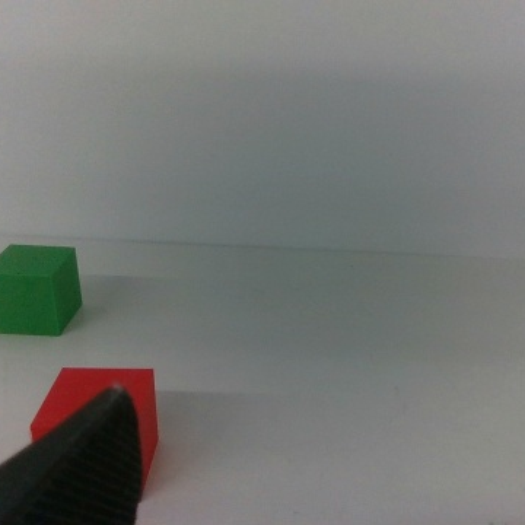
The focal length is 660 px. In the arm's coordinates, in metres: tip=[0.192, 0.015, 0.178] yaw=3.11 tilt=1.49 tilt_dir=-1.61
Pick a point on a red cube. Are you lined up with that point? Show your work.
Red cube: at (80, 384)
Where the gripper would land, going straight down: below the image
Error right in the image ≈ -0.117 m
Error up in the image ≈ 0.194 m
Image right, in the arm's axes = (cos(yaw), sin(yaw)) = (cos(3.11), sin(3.11)) = (-1.000, 0.032)
Image up, in the arm's axes = (-sin(yaw), cos(yaw)) = (-0.032, -1.000)
Move = error right × image right + error up × image up = -0.117 × (-1.000, 0.032) + 0.194 × (-0.032, -1.000) = (0.111, -0.198) m
Goal = tip + move = (0.192, 0.015) + (0.111, -0.198) = (0.303, -0.183) m
Distance to move = √(0.111² + (-0.198)²) = 0.227 m
Lined up (within 0.02 m)? 0.227 ≥ 0.02, so no
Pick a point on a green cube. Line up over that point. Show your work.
Green cube: at (32, 274)
Where the gripper would land, going straight down: below the image
Error right in the image ≈ -0.191 m
Error up in the image ≈ 0.325 m
Image right, in the arm's axes = (cos(yaw), sin(yaw)) = (cos(3.11), sin(3.11)) = (-1.000, 0.032)
Image up, in the arm's axes = (-sin(yaw), cos(yaw)) = (-0.032, -1.000)
Move = error right × image right + error up × image up = -0.191 × (-1.000, 0.032) + 0.325 × (-0.032, -1.000) = (0.181, -0.331) m
Goal = tip + move = (0.192, 0.015) + (0.181, -0.331) = (0.373, -0.316) m
Distance to move = √(0.181² + (-0.331)²) = 0.377 m
Already lined up (within 0.02 m)? 0.377 ≥ 0.02, so no
